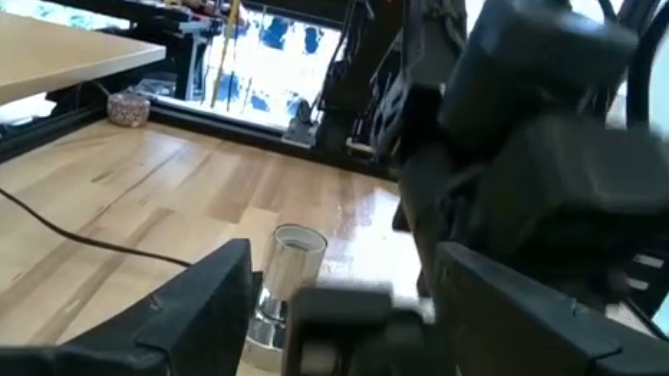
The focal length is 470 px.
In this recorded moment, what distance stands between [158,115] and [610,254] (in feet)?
2.370

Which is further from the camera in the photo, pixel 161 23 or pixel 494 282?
pixel 161 23

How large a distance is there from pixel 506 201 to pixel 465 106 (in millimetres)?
51

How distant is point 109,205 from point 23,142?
0.569 ft

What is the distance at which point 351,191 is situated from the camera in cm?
68.2

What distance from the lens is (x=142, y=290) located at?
360 mm

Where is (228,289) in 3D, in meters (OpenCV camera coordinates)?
(-0.019, 0.018, 0.083)

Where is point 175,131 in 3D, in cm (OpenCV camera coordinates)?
(-26.2, -9.3, 74.3)

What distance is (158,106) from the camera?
2.568ft

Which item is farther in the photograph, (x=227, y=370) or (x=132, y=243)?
(x=132, y=243)

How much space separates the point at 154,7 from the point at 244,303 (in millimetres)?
2173

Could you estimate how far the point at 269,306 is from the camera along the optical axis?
340 millimetres

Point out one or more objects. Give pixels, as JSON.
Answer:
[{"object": "silver socket", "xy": [289, 282]}]

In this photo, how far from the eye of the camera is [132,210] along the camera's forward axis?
47.1cm

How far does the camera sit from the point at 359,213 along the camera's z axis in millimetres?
621

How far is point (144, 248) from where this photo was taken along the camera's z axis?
0.413 m

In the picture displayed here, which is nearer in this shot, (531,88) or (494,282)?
(494,282)

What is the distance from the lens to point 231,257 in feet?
0.302
